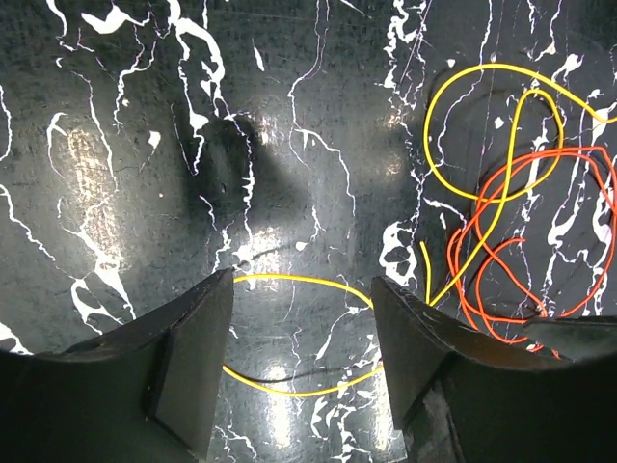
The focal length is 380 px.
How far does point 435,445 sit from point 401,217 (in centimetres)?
15.5

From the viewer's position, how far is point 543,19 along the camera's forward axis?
0.673 ft

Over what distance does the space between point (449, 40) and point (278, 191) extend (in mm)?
119

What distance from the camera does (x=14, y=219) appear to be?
0.163m

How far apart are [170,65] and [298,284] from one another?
12.7 centimetres

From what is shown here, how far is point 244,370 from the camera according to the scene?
0.737ft

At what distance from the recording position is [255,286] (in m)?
0.208

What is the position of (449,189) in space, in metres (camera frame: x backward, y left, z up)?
(-0.224, -0.084, 0.027)

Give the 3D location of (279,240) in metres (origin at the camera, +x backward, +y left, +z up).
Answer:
(-0.203, 0.017, -0.003)

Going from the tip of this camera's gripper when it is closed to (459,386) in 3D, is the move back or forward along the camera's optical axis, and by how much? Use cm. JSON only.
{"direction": "back", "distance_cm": 8.3}

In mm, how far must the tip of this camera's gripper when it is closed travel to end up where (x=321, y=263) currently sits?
67

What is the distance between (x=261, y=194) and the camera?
0.192 metres

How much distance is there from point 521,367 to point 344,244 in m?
0.155

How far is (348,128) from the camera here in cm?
19.3

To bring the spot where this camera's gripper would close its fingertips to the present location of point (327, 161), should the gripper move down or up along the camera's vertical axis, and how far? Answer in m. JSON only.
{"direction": "up", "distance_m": 0.058}

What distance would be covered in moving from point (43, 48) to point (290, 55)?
10.0 cm

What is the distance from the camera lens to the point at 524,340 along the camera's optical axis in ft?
0.947

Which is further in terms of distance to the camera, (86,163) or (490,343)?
(86,163)

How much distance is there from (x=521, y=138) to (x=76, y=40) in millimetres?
236

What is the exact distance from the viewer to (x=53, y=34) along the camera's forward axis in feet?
0.479

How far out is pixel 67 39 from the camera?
5.81 inches

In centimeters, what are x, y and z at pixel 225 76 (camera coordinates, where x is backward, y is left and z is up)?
(-16.9, 3.8, 7.1)

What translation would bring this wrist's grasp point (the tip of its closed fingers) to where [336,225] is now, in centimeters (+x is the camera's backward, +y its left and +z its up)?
(-6.1, -1.7, 2.5)

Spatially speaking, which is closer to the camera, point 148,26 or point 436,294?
point 148,26

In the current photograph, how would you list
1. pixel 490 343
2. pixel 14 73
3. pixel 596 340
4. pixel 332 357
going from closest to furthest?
pixel 490 343 < pixel 14 73 < pixel 596 340 < pixel 332 357

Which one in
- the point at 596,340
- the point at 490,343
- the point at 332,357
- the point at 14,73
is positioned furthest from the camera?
the point at 332,357

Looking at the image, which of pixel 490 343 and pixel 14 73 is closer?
pixel 490 343
